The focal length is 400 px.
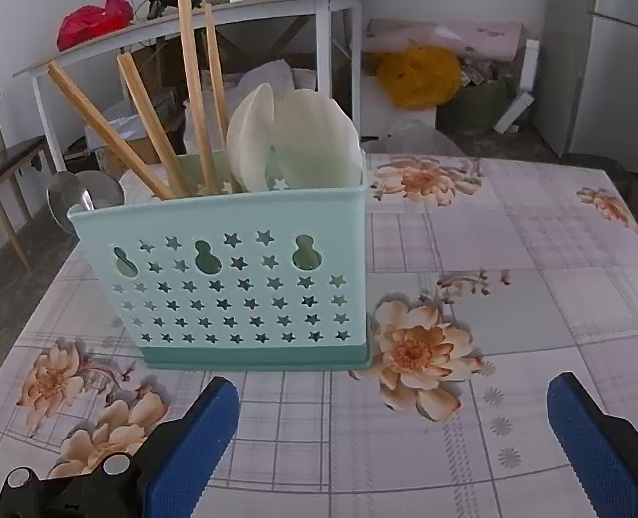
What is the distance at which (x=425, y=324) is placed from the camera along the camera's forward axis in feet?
0.991

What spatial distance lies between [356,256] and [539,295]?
201 millimetres

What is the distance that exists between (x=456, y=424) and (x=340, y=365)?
9.2 cm

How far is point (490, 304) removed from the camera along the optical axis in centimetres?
31.1

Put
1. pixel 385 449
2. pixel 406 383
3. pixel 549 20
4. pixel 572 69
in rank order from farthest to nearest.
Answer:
pixel 549 20 → pixel 572 69 → pixel 406 383 → pixel 385 449

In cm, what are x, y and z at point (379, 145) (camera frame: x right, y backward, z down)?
(20.7, -135.5, -40.4)

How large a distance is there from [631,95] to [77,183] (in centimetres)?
190.5

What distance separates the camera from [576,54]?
1.274m

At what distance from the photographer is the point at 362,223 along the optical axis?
20.5cm

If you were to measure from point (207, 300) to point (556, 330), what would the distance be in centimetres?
26.8

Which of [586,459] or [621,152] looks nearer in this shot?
[586,459]

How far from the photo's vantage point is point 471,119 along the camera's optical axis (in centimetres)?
174.0

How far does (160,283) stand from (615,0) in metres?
1.811

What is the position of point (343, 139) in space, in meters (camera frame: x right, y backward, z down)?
(0.012, -0.205, -0.064)

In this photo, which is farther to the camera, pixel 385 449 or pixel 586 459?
pixel 385 449

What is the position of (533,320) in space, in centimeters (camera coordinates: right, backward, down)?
(17.6, -28.9, 5.1)

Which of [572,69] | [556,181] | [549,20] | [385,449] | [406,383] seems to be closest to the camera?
[385,449]

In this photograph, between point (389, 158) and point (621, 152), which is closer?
point (389, 158)

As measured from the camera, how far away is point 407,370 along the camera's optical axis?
10.63 inches

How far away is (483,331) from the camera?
28.8 centimetres

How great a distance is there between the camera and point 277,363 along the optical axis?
280mm

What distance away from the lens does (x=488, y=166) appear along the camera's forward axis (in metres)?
0.516

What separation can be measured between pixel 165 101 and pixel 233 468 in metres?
1.511
